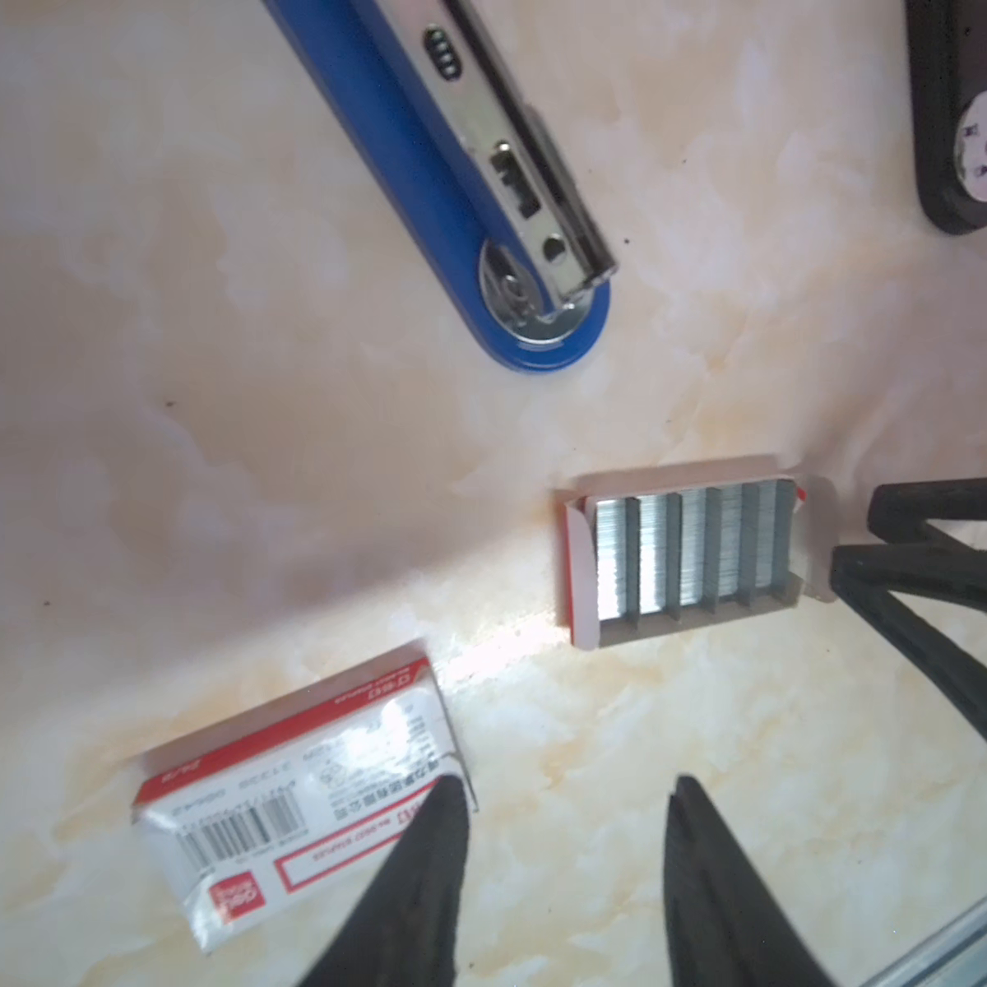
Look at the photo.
- If the blue stapler near 461,171 were moved slightly leftward in the frame, would it get farther from the staples near 692,556 in the image?
= yes
- When the staples near 692,556 is dragged toward the photo's centre, which side of it leads, right or left?
= left
- After a horizontal mirror of the image, is the blue stapler near 461,171 found to the left or right of the box sleeve near 307,803?
= left
